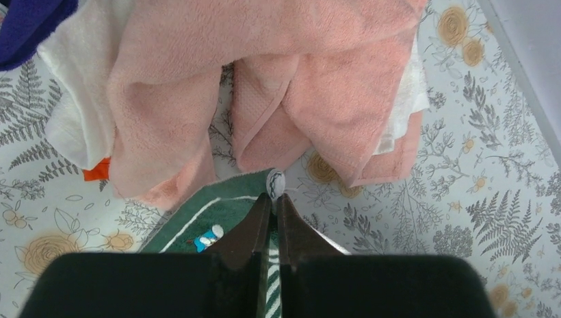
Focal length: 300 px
For this image, is point 286,219 less than 5 centimeters away from the camera?
Answer: no
Please estimate how far point 9,92 lies from point 286,219.
Answer: 25.1 centimeters
Say the depth of point 295,186.
Answer: 30.4 centimeters
